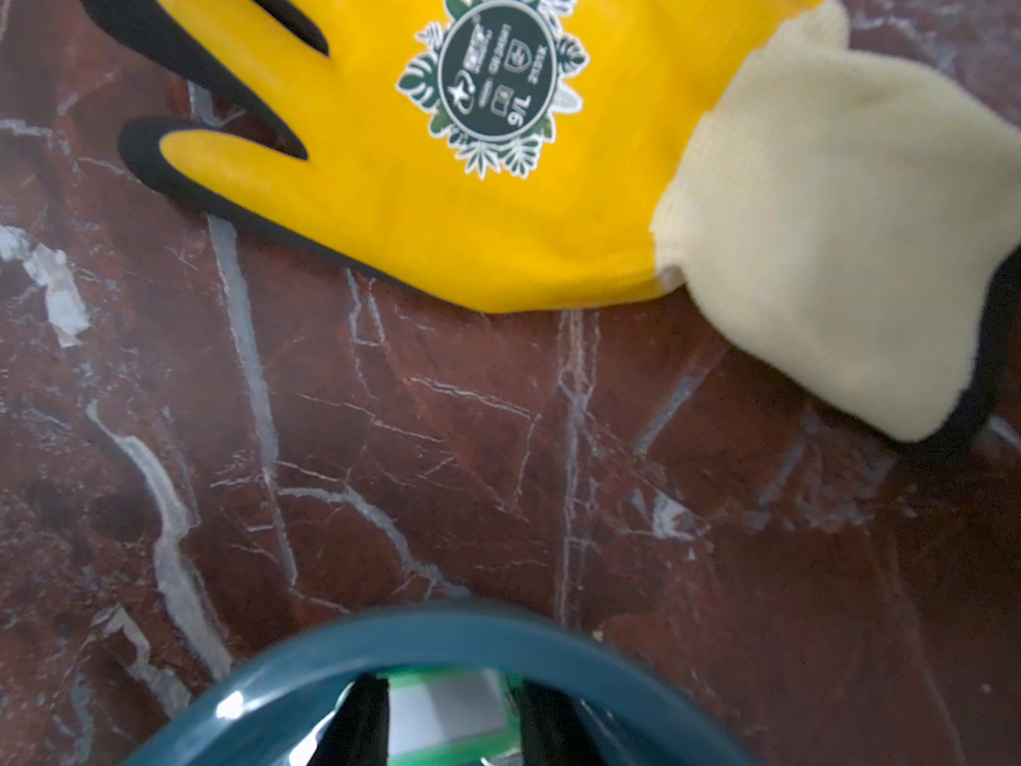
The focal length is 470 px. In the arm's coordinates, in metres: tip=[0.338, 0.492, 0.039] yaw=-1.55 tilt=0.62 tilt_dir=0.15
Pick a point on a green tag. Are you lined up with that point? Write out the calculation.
Green tag: pixel (450, 717)
Where the gripper would land if lowered straight down: (465, 653)
Gap right in the image ≈ -0.004 m
Gap up in the image ≈ -0.013 m
Image right, in the arm's axes = (cos(yaw), sin(yaw)) = (cos(-1.55), sin(-1.55)) = (0.021, -1.000)
Image up, in the arm's axes = (-sin(yaw), cos(yaw)) = (1.000, 0.021)
Move = gap right × image right + gap up × image up = -0.004 × (0.021, -1.000) + (-0.013) × (1.000, 0.021) = (-0.013, 0.004) m
Goal = tip + move = (0.338, 0.492) + (-0.013, 0.004) = (0.325, 0.496) m
Length of the move = √((-0.013)² + 0.004²) = 0.014 m
Lined up (within 0.02 m)? 0.014 < 0.02, so yes
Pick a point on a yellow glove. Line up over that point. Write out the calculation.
Yellow glove: pixel (450, 167)
Where the gripper would land if lowered straight down: (465, 653)
Gap right in the image ≈ -0.003 m
Gap up in the image ≈ 0.109 m
Image right, in the arm's axes = (cos(yaw), sin(yaw)) = (cos(-1.55), sin(-1.55)) = (0.021, -1.000)
Image up, in the arm's axes = (-sin(yaw), cos(yaw)) = (1.000, 0.021)
Move = gap right × image right + gap up × image up = -0.003 × (0.021, -1.000) + 0.109 × (1.000, 0.021) = (0.109, 0.005) m
Goal = tip + move = (0.338, 0.492) + (0.109, 0.005) = (0.447, 0.497) m
Length of the move = √(0.109² + 0.005²) = 0.109 m
Lined up already (within 0.02 m)? 0.109 ≥ 0.02, so no
